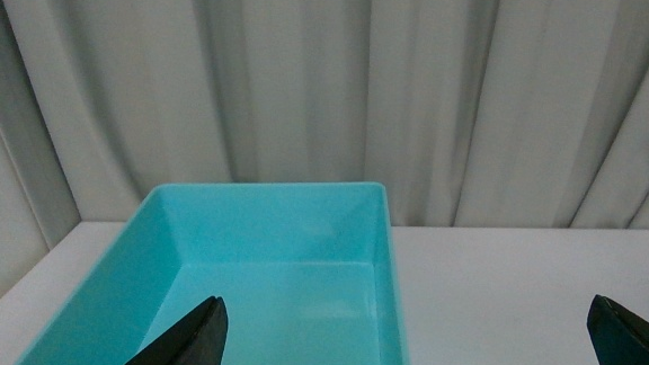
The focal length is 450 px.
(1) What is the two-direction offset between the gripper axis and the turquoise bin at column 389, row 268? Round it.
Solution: right by 2 centimeters / down by 16 centimeters
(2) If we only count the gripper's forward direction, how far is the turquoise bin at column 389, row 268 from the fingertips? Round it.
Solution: 22 centimeters
